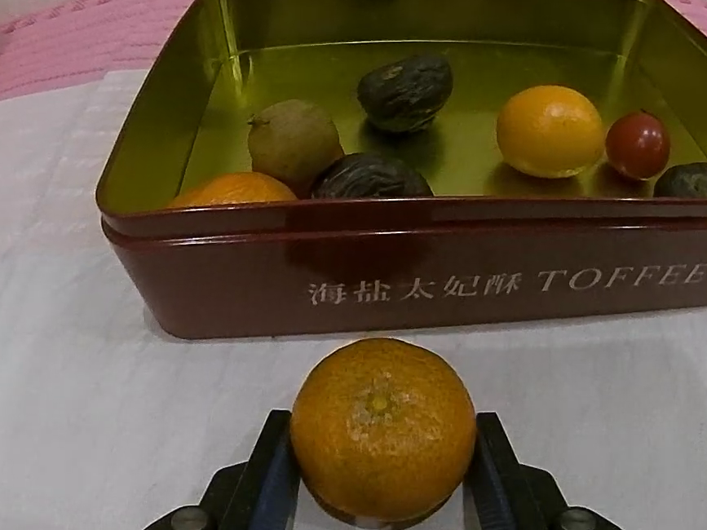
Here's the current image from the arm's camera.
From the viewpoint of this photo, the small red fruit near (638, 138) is 0.171 meters away.
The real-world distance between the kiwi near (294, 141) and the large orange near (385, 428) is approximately 0.079 meters.
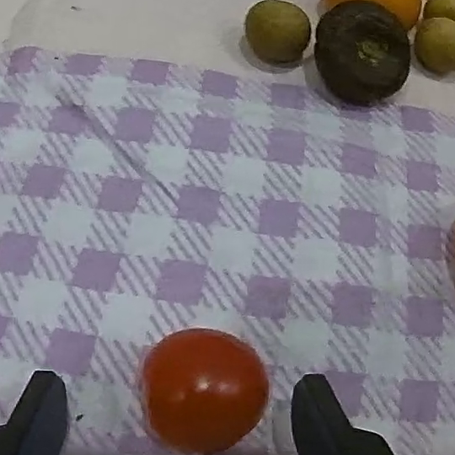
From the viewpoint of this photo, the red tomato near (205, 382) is 0.115 meters away.
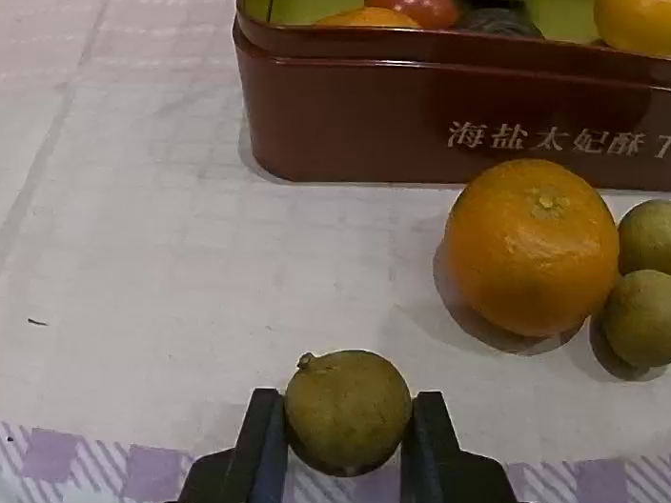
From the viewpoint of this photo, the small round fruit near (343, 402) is 0.111 meters away.
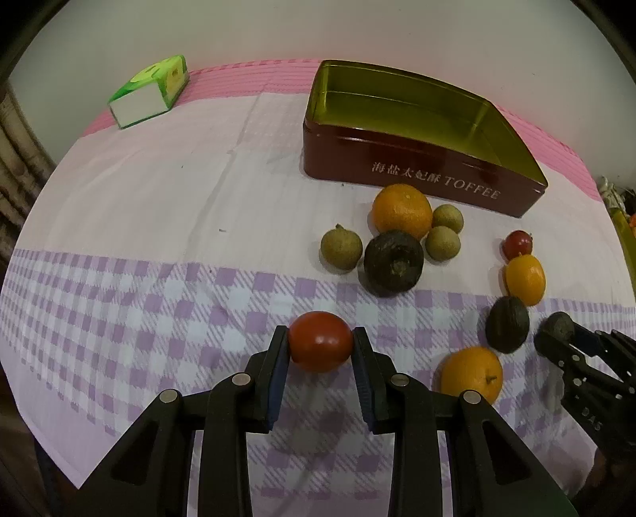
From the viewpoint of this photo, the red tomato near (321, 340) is 0.104 meters away.
